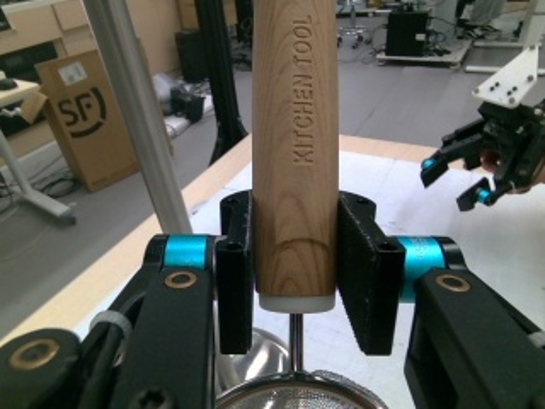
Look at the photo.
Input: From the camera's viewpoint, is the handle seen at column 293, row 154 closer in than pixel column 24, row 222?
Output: Yes
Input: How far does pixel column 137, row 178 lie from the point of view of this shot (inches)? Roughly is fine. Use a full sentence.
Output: The depth of pixel column 137, row 178 is 77 inches.
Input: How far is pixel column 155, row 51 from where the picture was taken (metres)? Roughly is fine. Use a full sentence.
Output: The range from the camera to pixel column 155, row 51 is 2.96 metres.
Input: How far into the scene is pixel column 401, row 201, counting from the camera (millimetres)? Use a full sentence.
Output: The camera is separated from pixel column 401, row 201 by 590 millimetres.
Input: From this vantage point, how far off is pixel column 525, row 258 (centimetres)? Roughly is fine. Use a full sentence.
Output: The camera sees pixel column 525, row 258 at a depth of 48 centimetres.
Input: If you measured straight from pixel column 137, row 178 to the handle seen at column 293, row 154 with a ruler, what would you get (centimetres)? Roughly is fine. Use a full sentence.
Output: From pixel column 137, row 178 to the handle seen at column 293, row 154 it is 201 centimetres.
